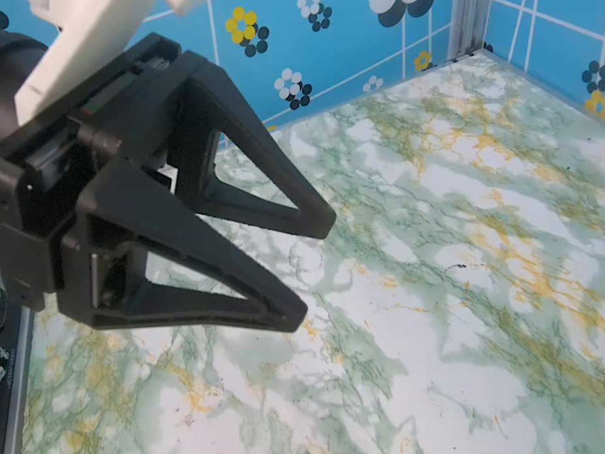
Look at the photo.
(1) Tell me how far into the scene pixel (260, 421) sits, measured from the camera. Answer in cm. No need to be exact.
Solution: 37 centimetres.
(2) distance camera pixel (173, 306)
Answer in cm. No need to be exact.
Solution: 16 centimetres.
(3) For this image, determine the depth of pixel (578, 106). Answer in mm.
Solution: 592 millimetres.
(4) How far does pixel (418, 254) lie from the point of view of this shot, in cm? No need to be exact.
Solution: 47 centimetres.
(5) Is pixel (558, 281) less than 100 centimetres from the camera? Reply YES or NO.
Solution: YES.
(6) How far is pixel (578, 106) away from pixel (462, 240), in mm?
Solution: 264 millimetres.
